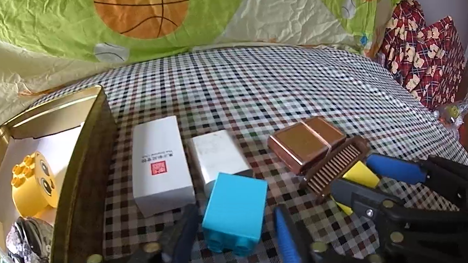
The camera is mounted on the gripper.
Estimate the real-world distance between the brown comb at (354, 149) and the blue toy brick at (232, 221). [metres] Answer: 0.146 metres.
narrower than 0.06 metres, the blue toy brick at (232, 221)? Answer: Yes.
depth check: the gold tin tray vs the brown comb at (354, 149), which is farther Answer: The brown comb.
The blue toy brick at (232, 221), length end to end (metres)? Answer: 0.044 metres.
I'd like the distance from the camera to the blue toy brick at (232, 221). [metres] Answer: 0.099 metres.
